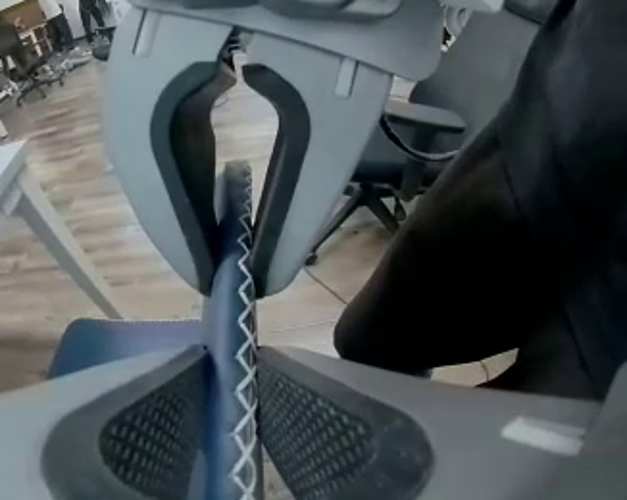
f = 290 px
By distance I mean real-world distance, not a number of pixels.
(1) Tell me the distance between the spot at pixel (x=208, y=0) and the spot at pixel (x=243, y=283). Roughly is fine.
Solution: About 11 cm
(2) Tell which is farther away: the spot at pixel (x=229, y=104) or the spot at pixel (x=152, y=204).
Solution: The spot at pixel (x=229, y=104)
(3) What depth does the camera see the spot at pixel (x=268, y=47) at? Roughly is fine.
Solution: About 9 cm
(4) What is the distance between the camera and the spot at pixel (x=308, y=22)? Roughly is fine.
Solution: About 9 cm
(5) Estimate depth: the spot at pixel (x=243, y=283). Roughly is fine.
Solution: About 12 cm
